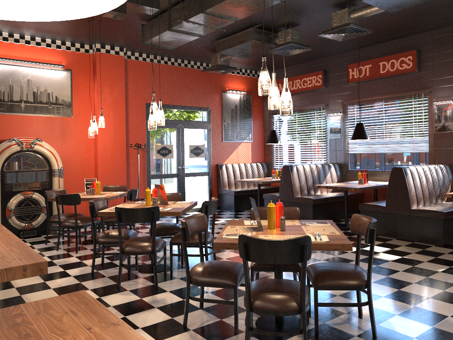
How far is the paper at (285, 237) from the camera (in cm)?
286.7
